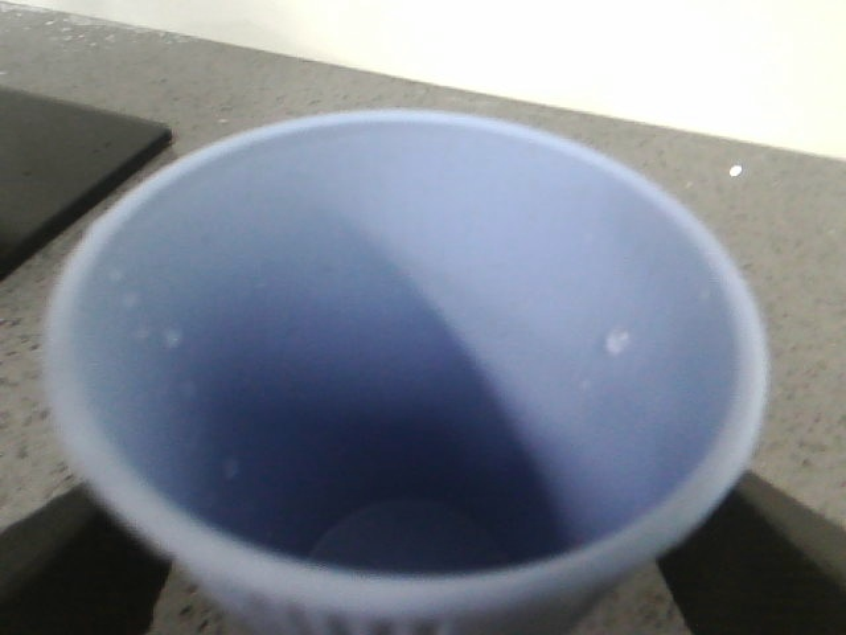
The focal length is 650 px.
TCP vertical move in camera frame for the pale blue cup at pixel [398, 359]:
up
